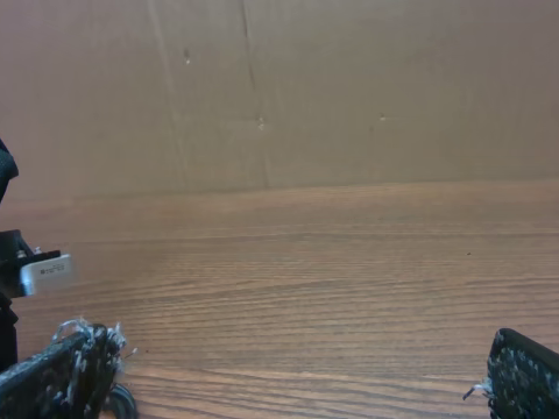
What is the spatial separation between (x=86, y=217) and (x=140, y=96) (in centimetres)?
22.0

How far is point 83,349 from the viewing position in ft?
0.275

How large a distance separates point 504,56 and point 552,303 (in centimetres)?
34.1

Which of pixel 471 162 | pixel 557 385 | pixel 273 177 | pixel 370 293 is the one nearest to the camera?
pixel 557 385

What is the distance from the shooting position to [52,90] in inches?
25.58

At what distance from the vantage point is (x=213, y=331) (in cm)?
36.3

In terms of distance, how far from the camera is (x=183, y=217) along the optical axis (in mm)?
596

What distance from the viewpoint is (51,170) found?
0.721 meters

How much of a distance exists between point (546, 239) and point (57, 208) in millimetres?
761

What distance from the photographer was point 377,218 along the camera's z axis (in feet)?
1.656

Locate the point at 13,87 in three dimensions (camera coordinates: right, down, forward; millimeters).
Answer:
(-445, -204, 662)

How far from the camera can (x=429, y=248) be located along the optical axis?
42.6 cm

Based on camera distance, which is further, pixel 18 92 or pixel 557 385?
pixel 18 92

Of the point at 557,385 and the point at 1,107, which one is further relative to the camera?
the point at 1,107

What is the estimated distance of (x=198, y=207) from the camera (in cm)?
62.0

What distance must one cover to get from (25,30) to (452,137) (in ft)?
2.233

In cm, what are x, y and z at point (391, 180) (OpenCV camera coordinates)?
(18.1, -4.6, 59.5)
